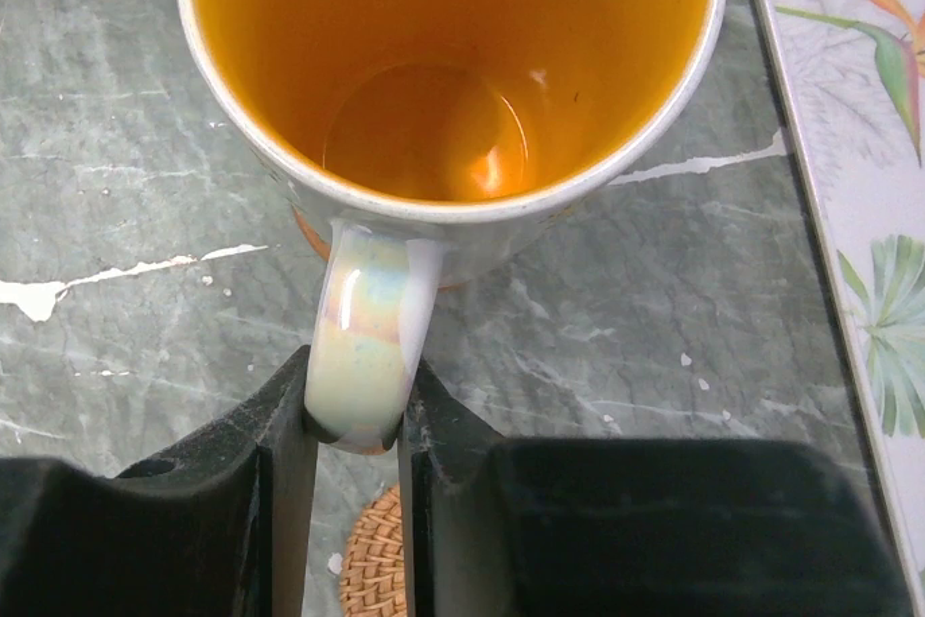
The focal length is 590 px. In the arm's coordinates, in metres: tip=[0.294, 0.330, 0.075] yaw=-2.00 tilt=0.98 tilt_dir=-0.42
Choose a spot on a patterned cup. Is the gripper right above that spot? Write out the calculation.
Patterned cup: pixel (449, 90)
Spot straight below the gripper: (361, 364)
Offset right in the picture ~ 0.026 m
Offset up in the picture ~ 0.085 m
Picture right, in the arm's axes = (cos(yaw), sin(yaw)) = (cos(-2.00), sin(-2.00)) = (-0.416, -0.909)
Picture up, in the arm's axes = (-sin(yaw), cos(yaw)) = (0.909, -0.416)
Move = offset right * picture right + offset up * picture up = 0.026 * (-0.416, -0.909) + 0.085 * (0.909, -0.416) = (0.066, -0.059) m
Target = tip + move = (0.294, 0.330) + (0.066, -0.059) = (0.360, 0.271) m
Distance to move = sqrt(0.066**2 + (-0.059)**2) = 0.089 m
Lined up (within 0.02 m)? 0.089 >= 0.02, so no
